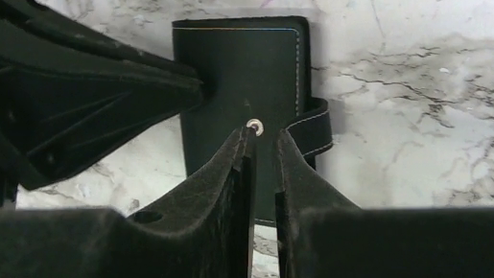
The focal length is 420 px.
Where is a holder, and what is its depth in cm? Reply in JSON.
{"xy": [244, 78], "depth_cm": 20.8}
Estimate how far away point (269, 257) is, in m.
0.25
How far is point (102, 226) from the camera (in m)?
0.04
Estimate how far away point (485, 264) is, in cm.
3.1
